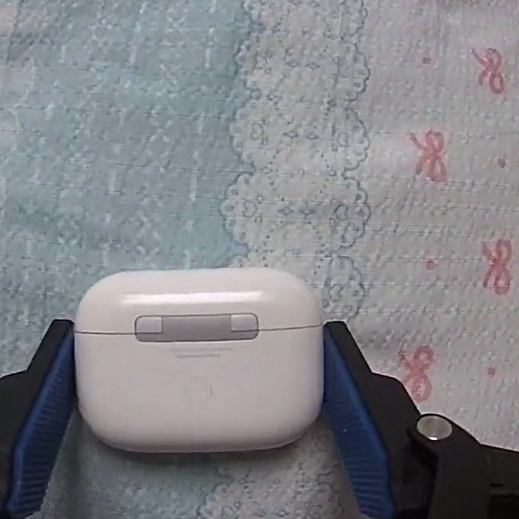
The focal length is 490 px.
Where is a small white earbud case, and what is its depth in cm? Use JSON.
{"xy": [199, 362], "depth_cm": 9.8}
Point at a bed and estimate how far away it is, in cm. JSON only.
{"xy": [163, 1], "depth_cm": 13.2}
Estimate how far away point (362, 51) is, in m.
0.130
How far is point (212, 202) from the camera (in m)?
0.124
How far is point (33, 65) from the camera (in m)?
0.130
